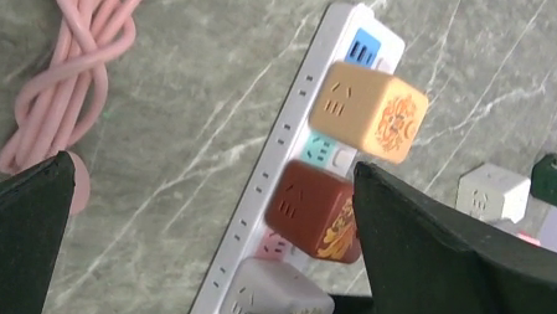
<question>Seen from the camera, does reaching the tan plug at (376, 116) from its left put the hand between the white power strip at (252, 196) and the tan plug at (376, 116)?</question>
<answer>yes</answer>
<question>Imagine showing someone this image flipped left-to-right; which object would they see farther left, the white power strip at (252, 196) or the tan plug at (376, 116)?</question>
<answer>the tan plug</answer>
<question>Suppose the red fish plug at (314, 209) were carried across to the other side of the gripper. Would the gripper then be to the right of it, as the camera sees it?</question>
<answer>yes</answer>
